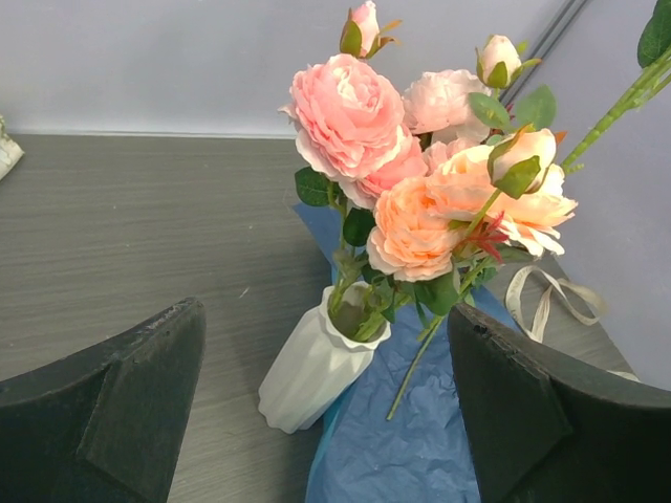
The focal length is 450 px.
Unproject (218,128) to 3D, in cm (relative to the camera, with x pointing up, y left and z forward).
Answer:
(22.7, 21.5, 83.4)

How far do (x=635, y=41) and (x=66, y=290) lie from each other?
1006 millimetres

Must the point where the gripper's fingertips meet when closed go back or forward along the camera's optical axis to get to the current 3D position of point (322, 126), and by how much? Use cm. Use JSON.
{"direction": "forward", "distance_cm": 10.6}

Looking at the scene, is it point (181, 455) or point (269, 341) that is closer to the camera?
point (181, 455)

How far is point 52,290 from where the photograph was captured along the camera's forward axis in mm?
560

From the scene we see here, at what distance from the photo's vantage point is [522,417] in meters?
0.09

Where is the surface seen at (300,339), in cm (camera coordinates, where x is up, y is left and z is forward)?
(-8.3, 3.3, 43.0)

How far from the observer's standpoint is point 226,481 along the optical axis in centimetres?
50.2

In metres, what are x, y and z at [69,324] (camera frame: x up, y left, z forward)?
(-0.088, 0.323, 0.543)

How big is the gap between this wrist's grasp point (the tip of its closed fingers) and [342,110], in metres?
0.14

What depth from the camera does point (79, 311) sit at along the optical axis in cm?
55.6

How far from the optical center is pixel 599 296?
0.90 meters

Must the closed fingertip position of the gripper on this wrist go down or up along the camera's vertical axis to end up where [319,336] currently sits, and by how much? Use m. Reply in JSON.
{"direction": "down", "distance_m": 0.058}

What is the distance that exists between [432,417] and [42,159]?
68.4 centimetres

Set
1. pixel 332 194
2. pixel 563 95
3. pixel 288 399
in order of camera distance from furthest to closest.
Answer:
1. pixel 563 95
2. pixel 288 399
3. pixel 332 194

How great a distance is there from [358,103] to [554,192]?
0.12 meters

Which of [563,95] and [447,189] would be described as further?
[563,95]

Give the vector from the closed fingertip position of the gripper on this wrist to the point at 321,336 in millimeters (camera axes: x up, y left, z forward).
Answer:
(-57, 9, 253)

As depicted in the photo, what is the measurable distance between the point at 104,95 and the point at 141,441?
0.75 meters

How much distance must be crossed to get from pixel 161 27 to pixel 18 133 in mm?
275

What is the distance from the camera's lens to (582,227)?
0.93 metres

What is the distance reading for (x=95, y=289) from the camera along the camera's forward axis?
1.900 ft

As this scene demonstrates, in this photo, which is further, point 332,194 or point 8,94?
point 8,94

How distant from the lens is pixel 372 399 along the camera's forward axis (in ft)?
2.04

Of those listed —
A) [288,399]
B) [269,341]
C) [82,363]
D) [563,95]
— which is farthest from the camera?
[563,95]

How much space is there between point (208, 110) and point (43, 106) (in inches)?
9.90

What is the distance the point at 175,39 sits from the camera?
68.0cm
